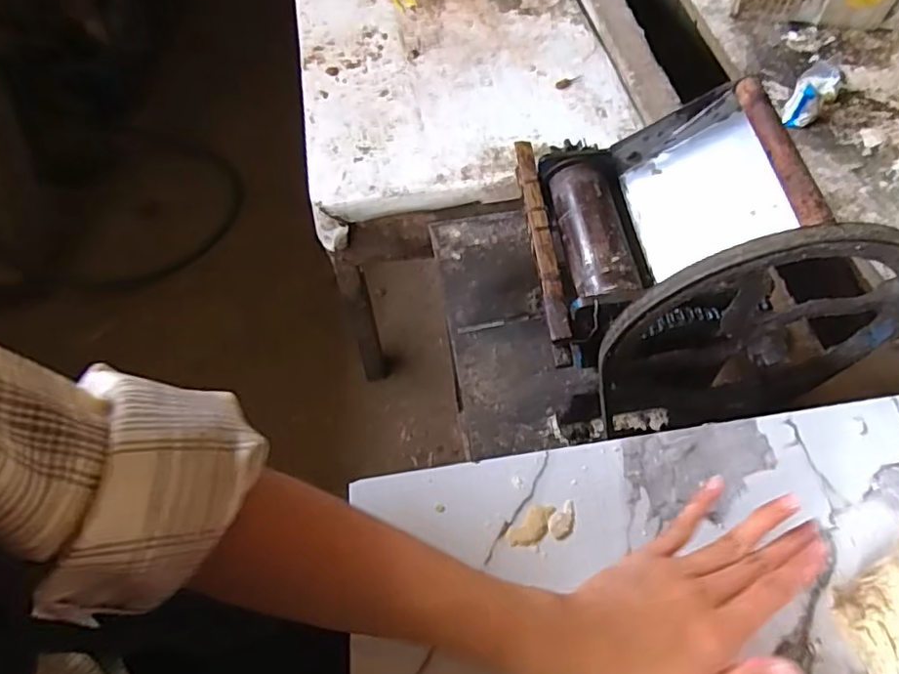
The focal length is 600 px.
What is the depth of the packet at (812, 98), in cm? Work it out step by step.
Edge pixels: (782, 123), (839, 67)
Physical span ≈ 12.6 cm
Apparent span = √((839 − 782)² + (123 − 67)²) = 80 px
Depth = focal length × physical span / apparent span = 600 × 12.6 / 80 = 94.5 cm
